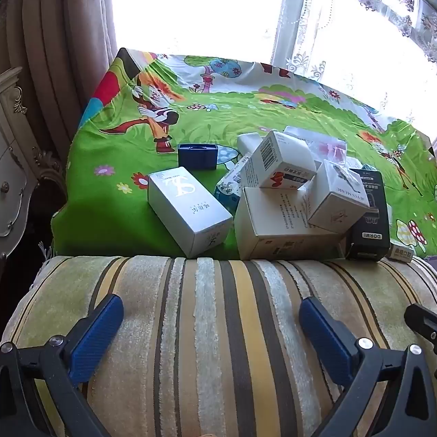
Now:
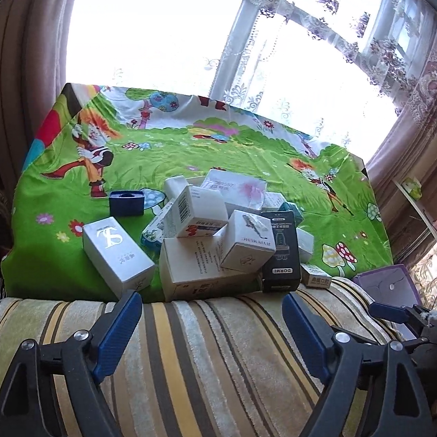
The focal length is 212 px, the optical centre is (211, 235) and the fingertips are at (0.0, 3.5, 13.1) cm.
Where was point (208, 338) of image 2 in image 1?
[295, 302]
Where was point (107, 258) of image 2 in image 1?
[178, 207]
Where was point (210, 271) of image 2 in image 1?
[297, 227]
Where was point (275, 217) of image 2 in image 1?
[363, 175]
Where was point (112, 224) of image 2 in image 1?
[183, 174]
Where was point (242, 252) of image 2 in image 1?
[336, 205]
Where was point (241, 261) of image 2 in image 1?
[332, 218]
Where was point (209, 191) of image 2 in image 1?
[294, 140]
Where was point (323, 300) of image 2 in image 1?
[406, 274]
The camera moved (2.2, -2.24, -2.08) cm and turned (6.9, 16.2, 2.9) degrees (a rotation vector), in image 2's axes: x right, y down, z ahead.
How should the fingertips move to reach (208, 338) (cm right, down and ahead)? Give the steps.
Same point in image 1: (295, 302)
Lens distortion: too large to triangulate
Depth by eye ≈ 13.7 cm
Right of the camera ≈ -0.2 cm
Down from the camera ≈ 7.3 cm
Offset = (right, down, depth) - fingertips = (-0.2, 7.3, 13.7) - (0.0, 3.5, 13.1) = (-0.2, 3.8, 0.6) cm
Between the fingers? no
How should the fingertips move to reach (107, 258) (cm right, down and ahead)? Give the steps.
Same point in image 1: (178, 207)
Lens distortion: too large to triangulate
Depth by eye ≈ 18.3 cm
Right of the camera ≈ -9.8 cm
Down from the camera ≈ 2.2 cm
Offset = (right, down, depth) - fingertips = (-9.8, 2.2, 18.3) - (0.0, 3.5, 13.1) = (-9.8, -1.3, 5.2) cm
Between the fingers? no
